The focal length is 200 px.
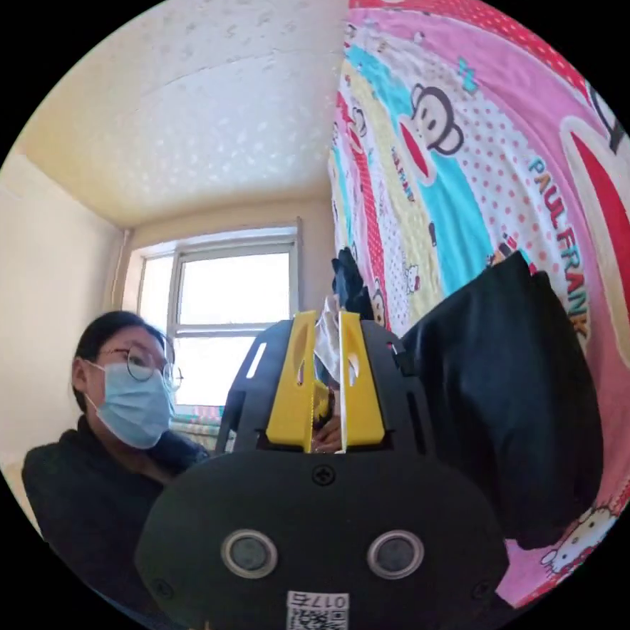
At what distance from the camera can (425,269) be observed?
0.955 feet

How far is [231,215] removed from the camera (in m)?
1.552

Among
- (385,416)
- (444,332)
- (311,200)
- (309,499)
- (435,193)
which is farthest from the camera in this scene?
(311,200)

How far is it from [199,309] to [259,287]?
63.5 centimetres

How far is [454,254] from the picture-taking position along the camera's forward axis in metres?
0.216

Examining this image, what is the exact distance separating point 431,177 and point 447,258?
12.9 centimetres

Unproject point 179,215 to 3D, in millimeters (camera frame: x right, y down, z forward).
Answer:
(-1312, -961, 1539)

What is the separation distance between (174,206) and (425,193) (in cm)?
200.4

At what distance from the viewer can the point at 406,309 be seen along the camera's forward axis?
0.364 m

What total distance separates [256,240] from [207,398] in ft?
4.944

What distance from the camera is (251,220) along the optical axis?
5.075 ft

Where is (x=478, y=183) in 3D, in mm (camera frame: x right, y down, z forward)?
(183, -152, 149)

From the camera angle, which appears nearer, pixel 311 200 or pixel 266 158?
pixel 266 158

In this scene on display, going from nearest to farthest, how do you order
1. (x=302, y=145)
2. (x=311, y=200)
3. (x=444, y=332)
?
(x=444, y=332) < (x=302, y=145) < (x=311, y=200)

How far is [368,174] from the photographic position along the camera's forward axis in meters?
0.494

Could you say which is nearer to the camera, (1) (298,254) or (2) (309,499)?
(2) (309,499)

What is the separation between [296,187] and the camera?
1368 millimetres

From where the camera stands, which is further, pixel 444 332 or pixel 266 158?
pixel 266 158

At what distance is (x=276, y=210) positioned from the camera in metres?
1.543

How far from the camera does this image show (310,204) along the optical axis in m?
1.545

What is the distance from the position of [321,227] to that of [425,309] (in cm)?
144.0

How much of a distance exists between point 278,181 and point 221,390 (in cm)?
179.8

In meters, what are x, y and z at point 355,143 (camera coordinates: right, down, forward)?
(0.139, -0.618, 0.555)
